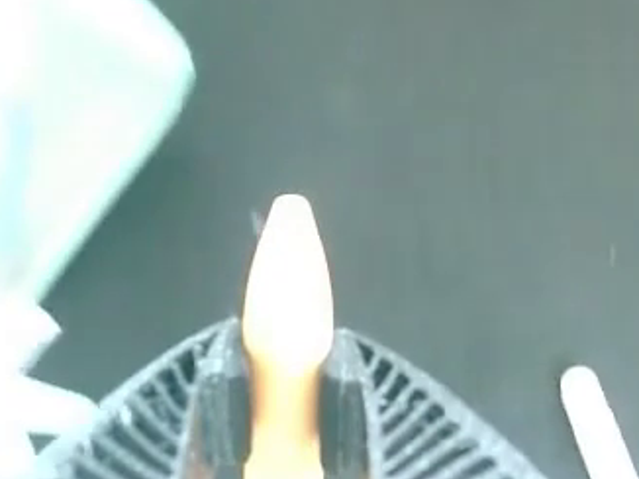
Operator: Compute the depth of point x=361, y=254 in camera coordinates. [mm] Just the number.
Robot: 356
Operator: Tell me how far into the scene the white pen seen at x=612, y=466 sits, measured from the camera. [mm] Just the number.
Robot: 324
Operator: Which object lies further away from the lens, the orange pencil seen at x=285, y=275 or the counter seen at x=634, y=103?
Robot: counter
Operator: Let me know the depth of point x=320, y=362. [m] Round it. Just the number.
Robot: 0.14
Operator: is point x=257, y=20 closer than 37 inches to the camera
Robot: yes
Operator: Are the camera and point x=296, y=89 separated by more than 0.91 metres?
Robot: no
